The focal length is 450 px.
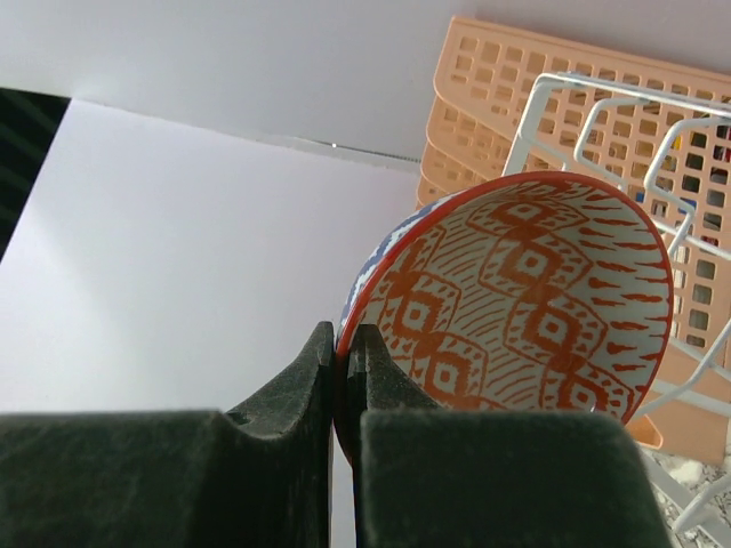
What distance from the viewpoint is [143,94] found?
0.71 metres

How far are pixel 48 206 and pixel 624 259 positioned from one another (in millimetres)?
875

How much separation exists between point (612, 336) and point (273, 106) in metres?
0.60

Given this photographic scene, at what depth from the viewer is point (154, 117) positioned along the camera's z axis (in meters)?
0.78

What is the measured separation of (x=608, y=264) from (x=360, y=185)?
0.58 m

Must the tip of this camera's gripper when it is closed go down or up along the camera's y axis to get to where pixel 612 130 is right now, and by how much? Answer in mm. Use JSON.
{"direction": "up", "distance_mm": 141}

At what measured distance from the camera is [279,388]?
0.298 feet

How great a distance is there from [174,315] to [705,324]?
2.175ft

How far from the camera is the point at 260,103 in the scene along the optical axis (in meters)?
0.66

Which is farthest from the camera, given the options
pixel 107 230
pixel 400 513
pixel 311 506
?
pixel 107 230

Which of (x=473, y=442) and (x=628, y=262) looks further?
(x=628, y=262)

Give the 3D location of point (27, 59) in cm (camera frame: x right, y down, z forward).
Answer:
(-53.3, -33.9, 69.7)

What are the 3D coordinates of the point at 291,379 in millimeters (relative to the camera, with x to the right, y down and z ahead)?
(-16, 22, 95)

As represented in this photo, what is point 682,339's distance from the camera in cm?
33.6

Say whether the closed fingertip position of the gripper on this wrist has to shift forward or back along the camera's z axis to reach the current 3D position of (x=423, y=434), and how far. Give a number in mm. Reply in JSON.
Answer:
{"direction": "back", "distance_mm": 116}

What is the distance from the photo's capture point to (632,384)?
0.17 meters

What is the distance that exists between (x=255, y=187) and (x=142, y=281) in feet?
0.77

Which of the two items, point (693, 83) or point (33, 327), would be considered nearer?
point (693, 83)

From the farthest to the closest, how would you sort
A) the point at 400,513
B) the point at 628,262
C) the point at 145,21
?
the point at 145,21, the point at 628,262, the point at 400,513

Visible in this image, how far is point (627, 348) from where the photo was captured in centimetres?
17.5

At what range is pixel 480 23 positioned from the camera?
40.3 centimetres

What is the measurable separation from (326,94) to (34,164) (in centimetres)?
212.7

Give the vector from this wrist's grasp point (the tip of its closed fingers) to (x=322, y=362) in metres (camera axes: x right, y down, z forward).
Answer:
(-0.004, 0.002, -0.043)

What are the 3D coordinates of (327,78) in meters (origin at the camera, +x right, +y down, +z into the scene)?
(-0.051, -0.248, 0.562)

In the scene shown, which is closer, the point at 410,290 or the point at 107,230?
the point at 410,290

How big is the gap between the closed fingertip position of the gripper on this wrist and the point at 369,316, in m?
0.01

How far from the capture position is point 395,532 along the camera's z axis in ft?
0.10
